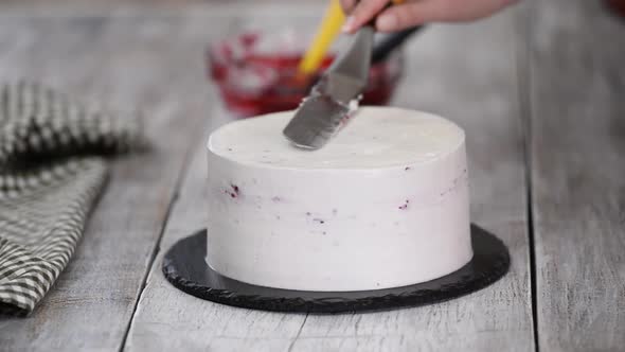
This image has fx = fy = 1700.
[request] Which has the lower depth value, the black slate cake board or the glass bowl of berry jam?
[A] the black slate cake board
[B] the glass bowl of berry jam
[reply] A
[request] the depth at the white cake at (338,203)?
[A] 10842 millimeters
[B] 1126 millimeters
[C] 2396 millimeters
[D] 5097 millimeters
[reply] B
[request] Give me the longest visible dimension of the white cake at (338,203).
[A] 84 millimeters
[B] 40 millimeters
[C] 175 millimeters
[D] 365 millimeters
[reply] C
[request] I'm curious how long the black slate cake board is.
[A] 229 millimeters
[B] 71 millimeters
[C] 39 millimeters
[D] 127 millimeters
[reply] A
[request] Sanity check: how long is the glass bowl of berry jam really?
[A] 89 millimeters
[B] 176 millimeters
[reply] B
